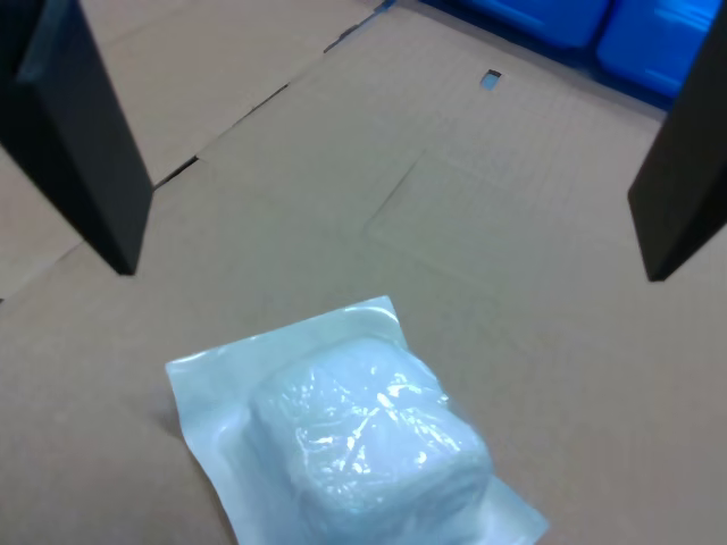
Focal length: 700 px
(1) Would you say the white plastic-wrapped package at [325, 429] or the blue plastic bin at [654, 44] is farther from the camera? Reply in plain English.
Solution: The blue plastic bin is farther.
